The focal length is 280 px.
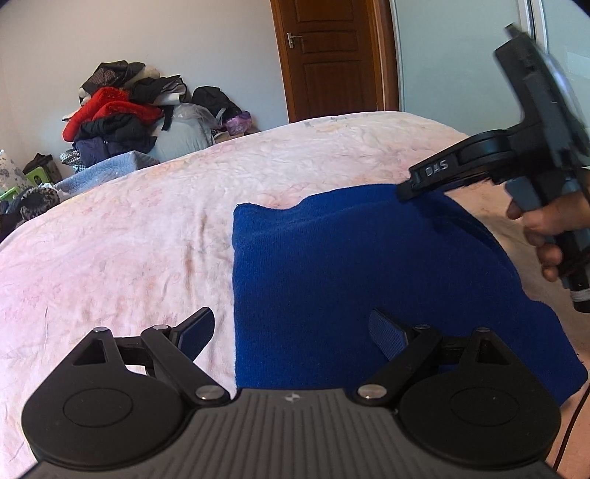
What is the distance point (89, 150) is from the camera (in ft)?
4.080

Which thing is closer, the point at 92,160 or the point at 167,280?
the point at 167,280

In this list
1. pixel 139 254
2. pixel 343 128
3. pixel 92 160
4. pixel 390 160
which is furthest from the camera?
pixel 92 160

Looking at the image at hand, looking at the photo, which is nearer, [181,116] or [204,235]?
[204,235]

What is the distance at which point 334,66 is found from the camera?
203.3 centimetres

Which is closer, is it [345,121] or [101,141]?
[345,121]

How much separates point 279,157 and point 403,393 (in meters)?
0.464

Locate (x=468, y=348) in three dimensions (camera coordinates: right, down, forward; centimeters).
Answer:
(6.0, 3.6, 7.5)

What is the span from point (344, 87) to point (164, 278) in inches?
96.82

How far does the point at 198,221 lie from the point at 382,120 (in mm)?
496

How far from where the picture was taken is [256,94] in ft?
6.827

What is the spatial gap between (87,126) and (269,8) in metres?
1.671

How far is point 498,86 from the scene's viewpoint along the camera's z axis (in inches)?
22.64

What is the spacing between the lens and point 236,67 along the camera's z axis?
1.904m

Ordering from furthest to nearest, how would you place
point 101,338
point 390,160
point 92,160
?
point 92,160 > point 390,160 > point 101,338

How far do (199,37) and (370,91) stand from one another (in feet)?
5.266

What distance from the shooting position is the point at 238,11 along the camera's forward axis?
1607 mm

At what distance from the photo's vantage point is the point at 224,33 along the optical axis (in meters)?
1.702

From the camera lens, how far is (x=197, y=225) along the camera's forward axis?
33.5 cm

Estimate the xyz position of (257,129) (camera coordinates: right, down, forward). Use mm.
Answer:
(-305, -999, 2244)

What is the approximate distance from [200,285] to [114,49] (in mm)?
2498

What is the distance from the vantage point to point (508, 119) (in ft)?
1.957

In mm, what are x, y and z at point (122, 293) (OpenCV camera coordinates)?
(-181, 53, 251)
